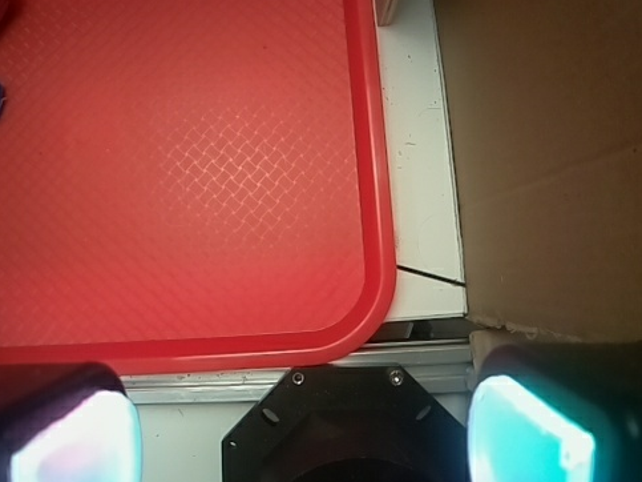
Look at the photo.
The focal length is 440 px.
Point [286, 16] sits 12.2 inches from the camera.
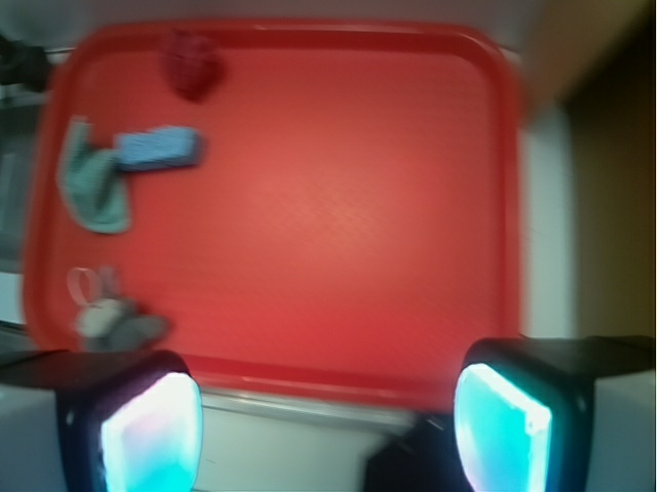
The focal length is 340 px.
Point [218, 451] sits 10.7 inches from the camera.
